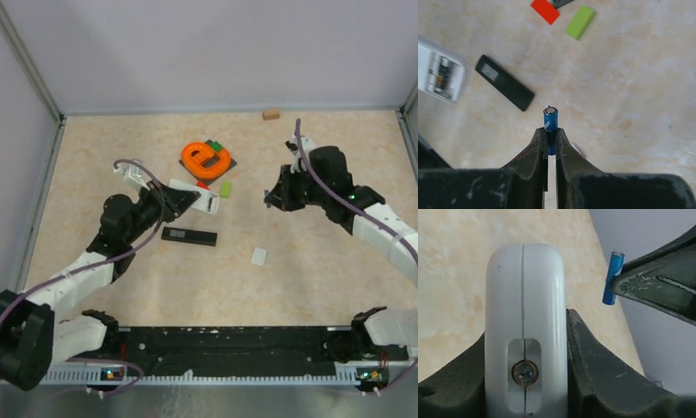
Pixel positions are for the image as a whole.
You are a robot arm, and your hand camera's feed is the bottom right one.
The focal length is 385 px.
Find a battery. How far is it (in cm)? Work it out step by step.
Location: (611, 273)
Edges: (607, 305), (618, 252)
Apparent span = sqrt((618 - 607)**2 + (305 - 252)**2) = 54 px
Actual span ~ 4.3 cm
Depth = focal length * actual span / apparent span = 385 * 4.3 / 54 = 30.7 cm
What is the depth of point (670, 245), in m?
0.306
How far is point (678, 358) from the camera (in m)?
0.802
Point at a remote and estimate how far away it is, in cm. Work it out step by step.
Location: (525, 331)
Edges: (484, 364), (567, 362)
Apparent span = sqrt((567 - 484)**2 + (364 - 362)**2) = 83 px
Actual span ~ 1.7 cm
Depth = focal length * actual span / apparent span = 385 * 1.7 / 83 = 7.9 cm
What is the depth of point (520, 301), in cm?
7.7
